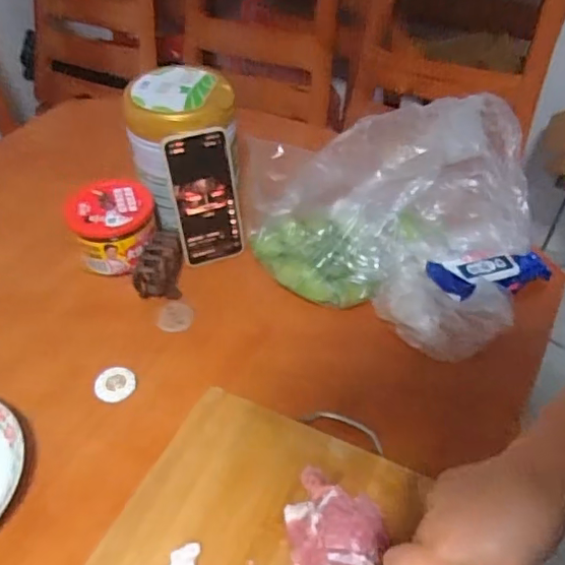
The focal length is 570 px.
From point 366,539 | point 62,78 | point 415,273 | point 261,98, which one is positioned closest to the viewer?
point 366,539

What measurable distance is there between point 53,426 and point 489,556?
1.369ft

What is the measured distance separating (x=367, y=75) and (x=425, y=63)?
12.4cm

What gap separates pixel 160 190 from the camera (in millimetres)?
694

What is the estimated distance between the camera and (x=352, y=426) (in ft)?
1.804

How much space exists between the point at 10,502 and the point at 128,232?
0.303 meters

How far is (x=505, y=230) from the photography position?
64.7cm

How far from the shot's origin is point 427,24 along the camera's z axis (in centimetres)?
124.2

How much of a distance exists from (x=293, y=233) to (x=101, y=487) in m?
0.357

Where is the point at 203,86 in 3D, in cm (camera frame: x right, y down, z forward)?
(-9.5, -23.6, 68.6)

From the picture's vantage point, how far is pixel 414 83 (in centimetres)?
118.9

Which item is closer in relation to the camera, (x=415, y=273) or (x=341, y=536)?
(x=341, y=536)

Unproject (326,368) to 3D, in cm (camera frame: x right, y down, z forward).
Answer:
(4.6, 9.0, 59.4)

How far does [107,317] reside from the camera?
65.3cm

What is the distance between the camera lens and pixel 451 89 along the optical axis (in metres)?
1.191

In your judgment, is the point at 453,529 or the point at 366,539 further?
the point at 366,539

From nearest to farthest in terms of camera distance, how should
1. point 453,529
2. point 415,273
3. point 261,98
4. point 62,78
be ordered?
point 453,529, point 415,273, point 261,98, point 62,78

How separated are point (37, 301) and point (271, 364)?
0.297 metres

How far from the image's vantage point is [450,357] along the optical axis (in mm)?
603

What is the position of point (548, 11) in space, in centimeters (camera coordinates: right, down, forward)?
(48.8, -49.7, 104.2)

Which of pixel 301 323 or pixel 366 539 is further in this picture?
pixel 301 323

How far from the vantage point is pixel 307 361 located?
23.69 inches

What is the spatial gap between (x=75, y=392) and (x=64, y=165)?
40.1 cm
